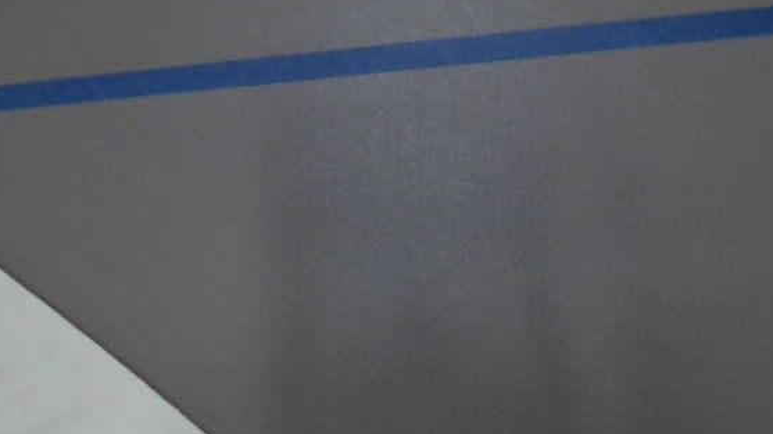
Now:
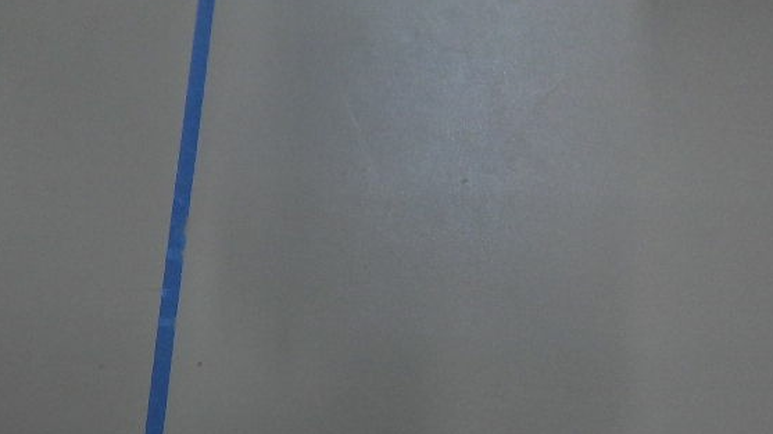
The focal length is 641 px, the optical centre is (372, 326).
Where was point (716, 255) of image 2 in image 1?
out of view
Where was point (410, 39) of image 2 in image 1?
out of view
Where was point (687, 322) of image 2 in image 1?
out of view
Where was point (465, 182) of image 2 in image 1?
out of view
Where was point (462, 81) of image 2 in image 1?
out of view
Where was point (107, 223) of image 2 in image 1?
out of view
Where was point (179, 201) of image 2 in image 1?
out of view
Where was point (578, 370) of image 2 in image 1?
out of view
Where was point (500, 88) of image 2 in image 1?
out of view
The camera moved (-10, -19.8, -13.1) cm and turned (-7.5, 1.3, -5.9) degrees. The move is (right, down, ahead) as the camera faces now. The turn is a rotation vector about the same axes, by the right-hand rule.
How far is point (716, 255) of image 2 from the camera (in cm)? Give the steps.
In image 1: out of view, so can't triangulate
Depth by eye: about 33.6 cm
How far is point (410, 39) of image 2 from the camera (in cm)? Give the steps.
In image 1: out of view, so can't triangulate
Depth by eye: about 36.3 cm
